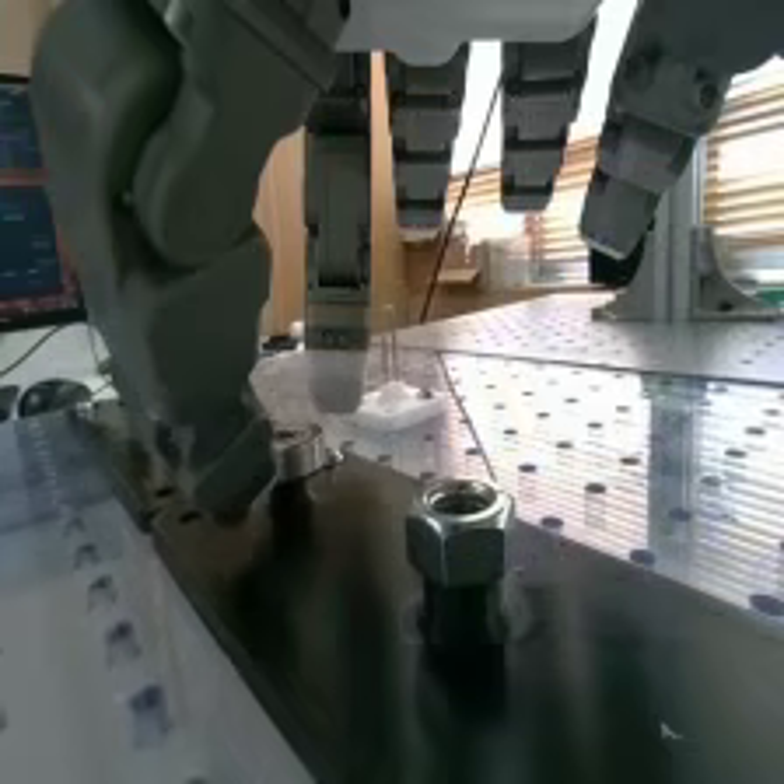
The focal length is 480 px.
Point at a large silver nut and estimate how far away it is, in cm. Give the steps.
Position in the image: (456, 533)
Endpoints: (407, 533), (502, 533)
Apparent size = 502 − 407 = 95 px
Physical size ≈ 1.7 cm
Depth = focal length × physical size ÷ apparent size = 480 × 1.7 ÷ 95 = 8.6 cm
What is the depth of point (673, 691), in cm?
7.4
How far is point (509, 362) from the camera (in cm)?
32.5
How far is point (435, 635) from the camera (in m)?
0.087
